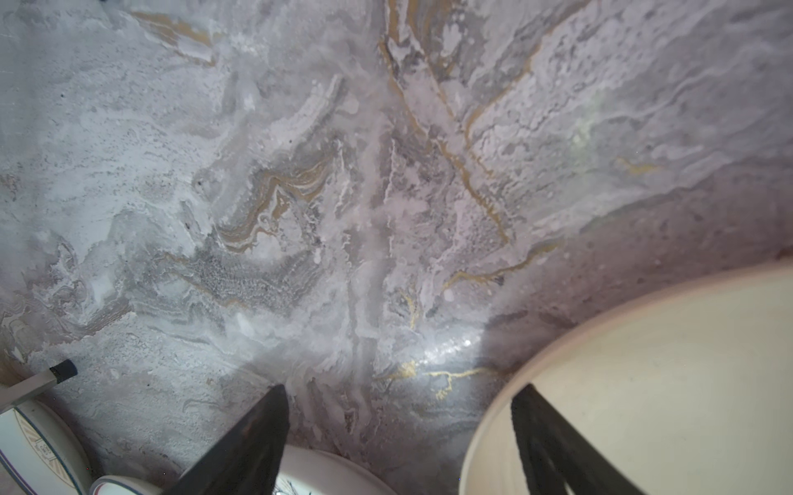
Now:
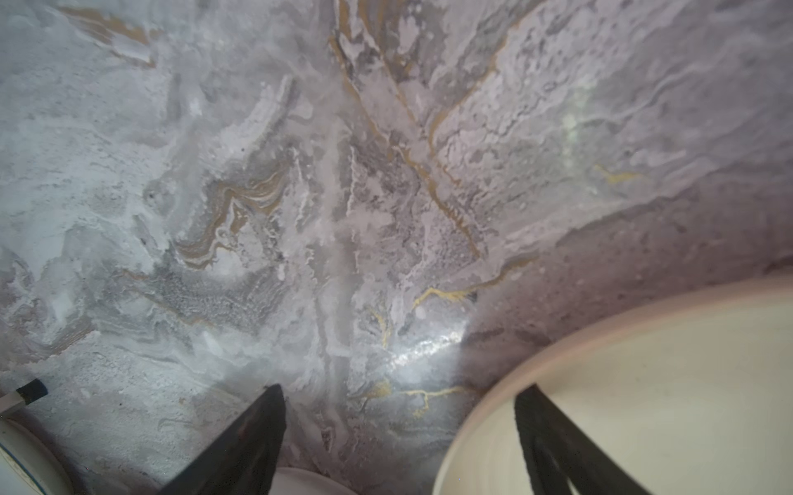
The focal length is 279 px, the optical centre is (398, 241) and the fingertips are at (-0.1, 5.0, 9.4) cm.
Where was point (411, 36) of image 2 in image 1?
[453, 41]
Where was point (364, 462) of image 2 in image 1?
[385, 443]
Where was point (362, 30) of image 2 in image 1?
[409, 35]
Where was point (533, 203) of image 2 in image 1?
[560, 193]
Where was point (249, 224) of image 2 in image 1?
[290, 210]
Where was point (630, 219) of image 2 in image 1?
[650, 208]
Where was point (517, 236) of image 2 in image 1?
[544, 223]
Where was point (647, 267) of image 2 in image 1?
[665, 252]
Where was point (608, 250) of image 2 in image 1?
[629, 236]
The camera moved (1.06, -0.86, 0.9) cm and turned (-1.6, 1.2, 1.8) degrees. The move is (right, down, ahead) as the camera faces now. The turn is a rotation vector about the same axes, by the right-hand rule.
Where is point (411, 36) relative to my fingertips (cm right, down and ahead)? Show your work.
Same point in image 1: (453, 41)
Lens distortion: small
Corrected for the turn = (453, 41) rotated by (1.6, -1.2, -1.8) degrees = (442, 28)
Disparity in x = 442 − 411 = 31 px
Pixels from centre = 442 − 398 = 44 px
Depth = (focal length × move right − pixels from centre × move ahead) / disparity = (279 × 1.06 − 44 × 0.9) / 31 = (295.74 − 39.6) / 31 = 256.14 / 31 = 8.3 cm
Right of the camera ≈ 0.4 cm
Down from the camera ≈ -5.7 cm
From the fingertips = (right, down, depth) − fingertips = (0.4, -5.7, 8.3) − (-0.1, 5.0, 9.4) = (0.5, -10.7, -1.1) cm
Would closing now pinch that exact spot? no
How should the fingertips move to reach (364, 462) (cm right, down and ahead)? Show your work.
Same point in image 1: (385, 443)
Lens distortion: small
Corrected for the turn = (385, 443) rotated by (1.6, -1.2, -1.8) degrees = (386, 432)
Disparity in y = 432 − 462 = -30 px
Pixels from centre = 432 − 241 = 191 px
Depth = (focal length × move down − pixels from centre × move ahead) / disparity = (279 × (-0.86) − 191 × 0.9) / (-30) = (-239.94 − 171.9) / (-30) = -411.84 / (-30) = 13.7 cm
Right of the camera ≈ -1.7 cm
Down from the camera ≈ 10.2 cm
From the fingertips = (right, down, depth) − fingertips = (-1.7, 10.2, 13.7) − (-0.1, 5.0, 9.4) = (-1.6, 5.2, 4.3) cm
Would closing now pinch that exact spot? no
